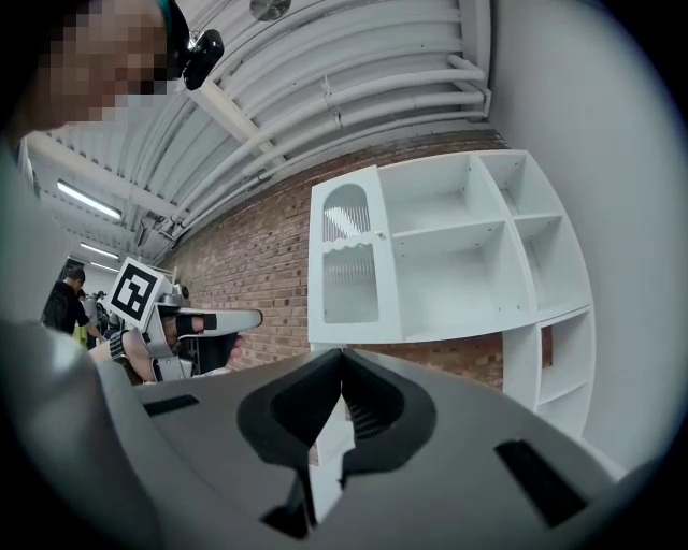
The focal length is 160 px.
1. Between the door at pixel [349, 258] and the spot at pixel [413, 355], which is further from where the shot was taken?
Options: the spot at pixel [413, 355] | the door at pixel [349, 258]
the spot at pixel [413, 355]
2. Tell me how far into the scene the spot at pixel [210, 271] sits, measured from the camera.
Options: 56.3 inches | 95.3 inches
56.3 inches
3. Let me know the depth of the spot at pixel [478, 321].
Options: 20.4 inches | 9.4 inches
20.4 inches
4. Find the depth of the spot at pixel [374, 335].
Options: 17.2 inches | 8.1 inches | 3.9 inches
17.2 inches
